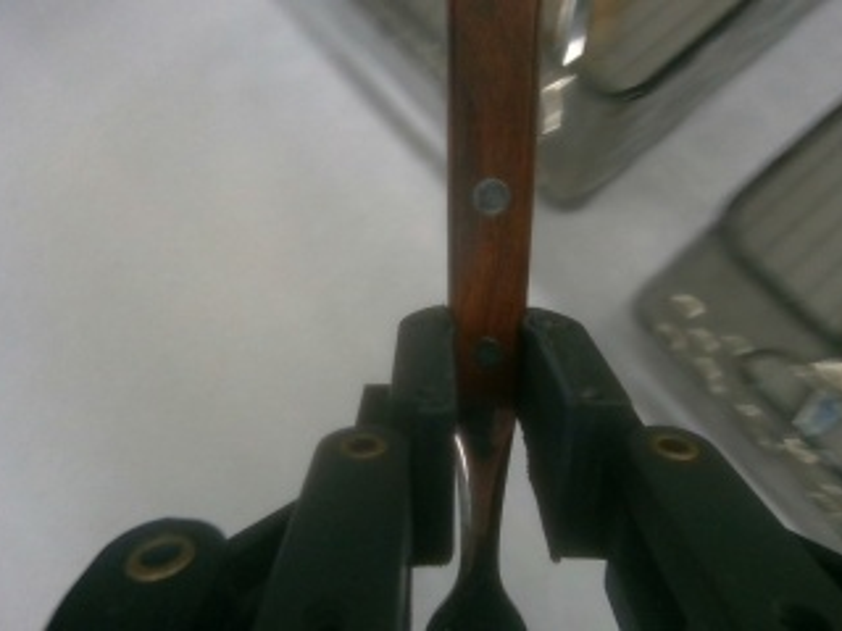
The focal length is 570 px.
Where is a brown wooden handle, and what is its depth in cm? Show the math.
Location: (493, 69)
Edges: (451, 201), (530, 202)
Size in pixels = sqrt((530 - 451)**2 + (202 - 201)**2) = 79 px
Real size ~ 1.1 cm
Distance from the camera = focal length * real size / size in pixels = 570 * 1.1 / 79 = 7.9 cm
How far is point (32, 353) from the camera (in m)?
0.21
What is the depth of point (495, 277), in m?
0.08
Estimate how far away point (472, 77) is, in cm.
7.5
